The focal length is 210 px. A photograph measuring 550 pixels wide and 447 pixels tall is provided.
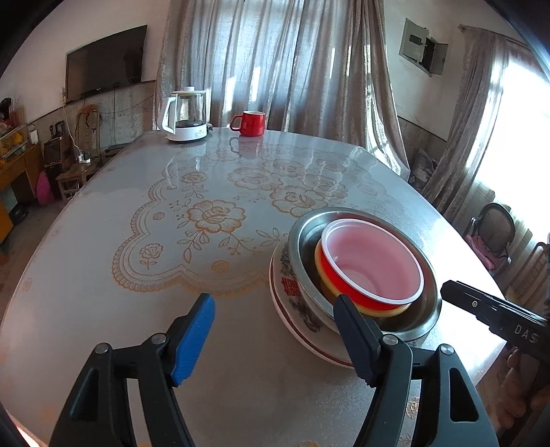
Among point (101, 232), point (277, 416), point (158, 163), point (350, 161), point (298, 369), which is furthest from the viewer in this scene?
point (350, 161)

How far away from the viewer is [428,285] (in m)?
0.182

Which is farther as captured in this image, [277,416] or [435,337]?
[435,337]

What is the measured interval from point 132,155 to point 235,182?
360mm

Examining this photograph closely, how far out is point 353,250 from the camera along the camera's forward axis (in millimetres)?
233

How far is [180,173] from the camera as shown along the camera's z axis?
0.408m

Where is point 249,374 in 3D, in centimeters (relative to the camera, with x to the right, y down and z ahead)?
(-2.1, 11.7, 15.7)

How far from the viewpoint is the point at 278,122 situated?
5.497 feet

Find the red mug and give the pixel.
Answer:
[250, 123]

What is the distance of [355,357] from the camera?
0.074m

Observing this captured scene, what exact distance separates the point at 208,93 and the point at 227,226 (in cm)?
168.6

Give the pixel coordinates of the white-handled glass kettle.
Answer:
[187,115]

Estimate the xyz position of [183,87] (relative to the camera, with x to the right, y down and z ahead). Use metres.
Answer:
(-0.755, -1.273, 1.306)

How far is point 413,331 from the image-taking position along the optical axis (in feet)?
0.426

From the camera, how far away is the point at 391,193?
0.511m

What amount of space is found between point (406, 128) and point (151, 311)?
2.849 meters

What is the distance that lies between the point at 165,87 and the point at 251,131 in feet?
4.474

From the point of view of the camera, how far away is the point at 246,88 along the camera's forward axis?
4.625 feet

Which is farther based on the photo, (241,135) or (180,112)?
(241,135)
